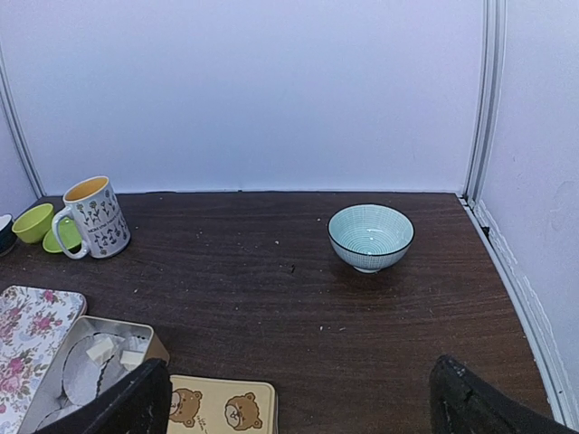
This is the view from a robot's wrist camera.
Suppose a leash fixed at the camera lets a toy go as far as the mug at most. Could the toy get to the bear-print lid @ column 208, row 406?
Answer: Yes
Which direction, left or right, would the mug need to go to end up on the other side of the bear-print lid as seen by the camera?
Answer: Right
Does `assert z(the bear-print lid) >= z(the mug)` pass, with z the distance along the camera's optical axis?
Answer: No
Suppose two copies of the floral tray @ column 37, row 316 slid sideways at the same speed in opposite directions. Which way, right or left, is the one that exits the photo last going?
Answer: Right
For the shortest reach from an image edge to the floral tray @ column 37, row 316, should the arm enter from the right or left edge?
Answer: Left
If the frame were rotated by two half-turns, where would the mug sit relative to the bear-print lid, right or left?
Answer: Left
